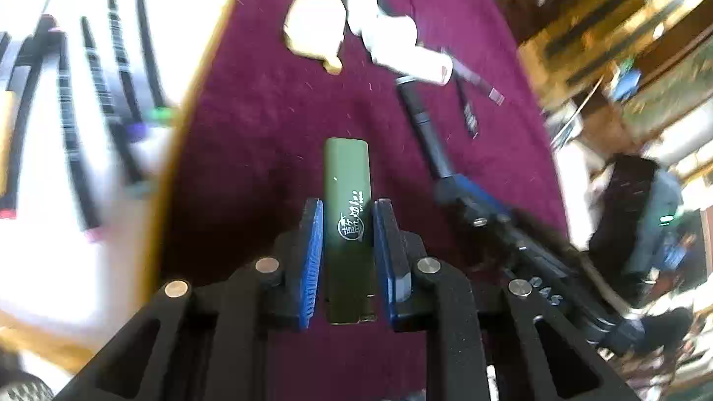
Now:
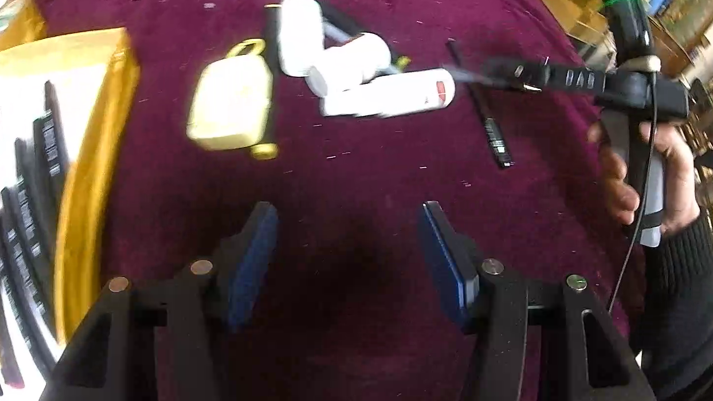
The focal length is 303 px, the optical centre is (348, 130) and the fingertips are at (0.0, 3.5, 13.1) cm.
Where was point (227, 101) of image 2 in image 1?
[319, 23]
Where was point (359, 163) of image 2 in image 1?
[388, 98]
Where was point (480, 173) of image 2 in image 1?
[456, 134]
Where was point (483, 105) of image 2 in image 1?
[464, 95]
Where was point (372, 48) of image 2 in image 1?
[409, 27]
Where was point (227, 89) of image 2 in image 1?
[318, 12]
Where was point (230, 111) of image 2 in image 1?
[321, 30]
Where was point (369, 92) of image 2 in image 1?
[403, 53]
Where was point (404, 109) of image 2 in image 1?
[419, 76]
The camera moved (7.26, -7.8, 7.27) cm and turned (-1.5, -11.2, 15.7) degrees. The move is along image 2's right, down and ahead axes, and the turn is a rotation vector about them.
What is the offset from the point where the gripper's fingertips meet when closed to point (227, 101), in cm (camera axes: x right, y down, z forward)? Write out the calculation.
In image 1: (319, 23)
Lens distortion: small
Corrected for the turn = (319, 23) rotated by (1.5, 11.2, -15.7) degrees = (349, 19)
Shift in x = 349 - 227 = 122 px
Pixels from centre = 349 - 348 = 1 px
Depth = (focal length · move right - pixels from centre · move ahead) / shift = (303 · 7.26 - 1 · 7.27) / 122 = (2199.78 - 7.27) / 122 = 2192.51 / 122 = 18.0 cm
Right of the camera ≈ -7.6 cm
Down from the camera ≈ -1.8 cm
Offset = (right, down, depth) - fingertips = (-7.6, -1.8, 18.0) - (0.0, 3.5, 13.1) = (-7.6, -5.3, 4.9) cm
Would the fingertips close on that exact spot? no
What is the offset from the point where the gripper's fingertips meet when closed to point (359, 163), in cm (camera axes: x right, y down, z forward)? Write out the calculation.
In image 1: (388, 98)
Lens distortion: small
Corrected for the turn = (388, 98) rotated by (1.5, 11.2, -15.7) degrees = (438, 70)
Shift in y = 70 - 163 = -93 px
Pixels from centre = 70 - 130 = -60 px
Depth = (focal length · move down - pixels from centre · move ahead) / shift = (303 · (-7.8) - (-60) · 7.27) / (-93) = (-2363.4 - (-436.2)) / (-93) = -1927.2 / (-93) = 20.7 cm
Right of the camera = (x - centre x) · depth / focal length = (359 - 348) · 20.7 / 303 = 0.8 cm
Down from the camera = (y - centre y) · depth / focal length = (163 - 130) · 20.7 / 303 = 2.3 cm
Offset = (right, down, depth) - fingertips = (0.8, 2.3, 20.7) - (0.0, 3.5, 13.1) = (0.8, -1.2, 7.6) cm
Would the fingertips close on that exact spot? no
